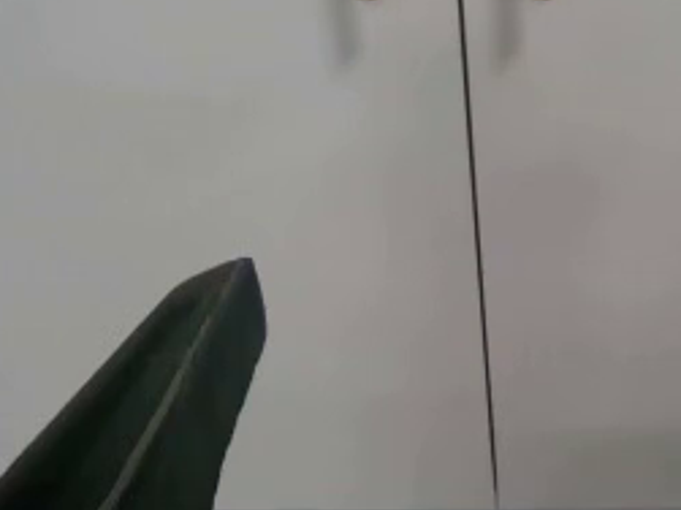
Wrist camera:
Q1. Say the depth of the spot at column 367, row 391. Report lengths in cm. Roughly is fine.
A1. From the viewpoint of this photo, the spot at column 367, row 391 is 63 cm away.

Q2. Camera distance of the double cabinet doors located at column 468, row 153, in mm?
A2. The double cabinet doors located at column 468, row 153 is at a depth of 494 mm.

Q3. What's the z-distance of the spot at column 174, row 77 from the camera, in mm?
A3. The distance from the camera to the spot at column 174, row 77 is 499 mm.

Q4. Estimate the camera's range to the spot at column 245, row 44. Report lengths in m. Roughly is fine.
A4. In this image, the depth of the spot at column 245, row 44 is roughly 0.48 m.

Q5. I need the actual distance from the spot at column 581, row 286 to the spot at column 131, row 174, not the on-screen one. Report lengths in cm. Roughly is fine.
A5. The real-world distance between the spot at column 581, row 286 and the spot at column 131, row 174 is approximately 27 cm.

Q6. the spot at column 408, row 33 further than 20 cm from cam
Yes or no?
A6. Yes.

